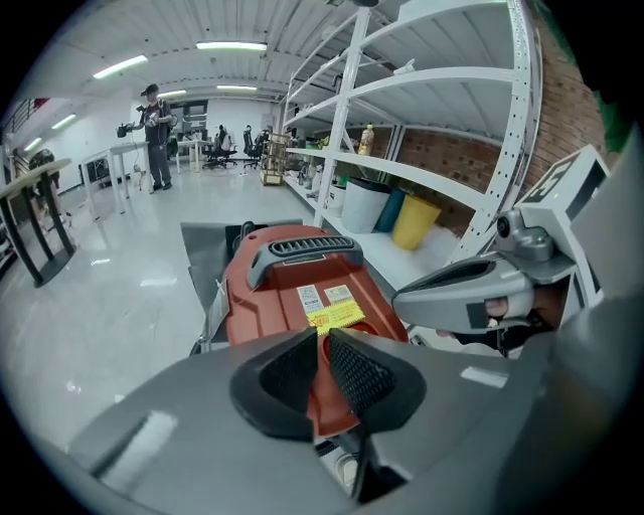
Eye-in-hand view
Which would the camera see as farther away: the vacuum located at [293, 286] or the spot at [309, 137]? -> I'd go with the spot at [309, 137].
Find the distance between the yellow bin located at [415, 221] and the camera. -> It's 73.0 centimetres away.
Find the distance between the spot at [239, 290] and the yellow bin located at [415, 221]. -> Close to 85.8 centimetres.
